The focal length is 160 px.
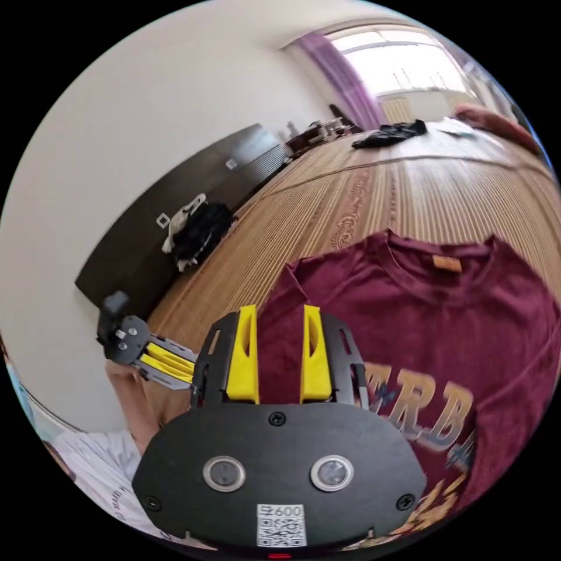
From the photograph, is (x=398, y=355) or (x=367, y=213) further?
(x=367, y=213)

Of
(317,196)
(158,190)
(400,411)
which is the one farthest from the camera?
(158,190)

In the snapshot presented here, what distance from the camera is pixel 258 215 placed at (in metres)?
0.81

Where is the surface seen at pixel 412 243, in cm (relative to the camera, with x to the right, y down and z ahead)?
(24.0, -8.1, 23.1)

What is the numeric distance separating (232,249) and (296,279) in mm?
471

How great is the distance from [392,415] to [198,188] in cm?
181.3

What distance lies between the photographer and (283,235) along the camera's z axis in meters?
0.53

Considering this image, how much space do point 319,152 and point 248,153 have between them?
877 millimetres

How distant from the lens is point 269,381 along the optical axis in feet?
0.83

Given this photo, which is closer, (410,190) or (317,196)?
(410,190)

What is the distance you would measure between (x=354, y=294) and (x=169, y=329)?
759 millimetres

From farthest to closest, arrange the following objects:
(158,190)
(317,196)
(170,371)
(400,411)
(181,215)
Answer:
(158,190) > (181,215) > (317,196) > (170,371) > (400,411)

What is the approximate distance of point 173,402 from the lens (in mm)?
350

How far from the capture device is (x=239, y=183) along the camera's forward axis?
1501 mm

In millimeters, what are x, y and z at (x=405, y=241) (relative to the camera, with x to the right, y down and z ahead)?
(234, -88, 243)

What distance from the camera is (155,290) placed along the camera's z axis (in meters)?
1.14

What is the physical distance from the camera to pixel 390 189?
0.35m

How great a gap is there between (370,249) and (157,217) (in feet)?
5.07

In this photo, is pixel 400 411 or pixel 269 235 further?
pixel 269 235

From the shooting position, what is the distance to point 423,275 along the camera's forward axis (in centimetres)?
19.6

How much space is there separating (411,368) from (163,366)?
0.43 m

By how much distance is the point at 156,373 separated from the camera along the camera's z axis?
247 millimetres

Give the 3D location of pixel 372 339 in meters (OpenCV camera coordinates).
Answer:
(0.131, 0.072, 0.202)
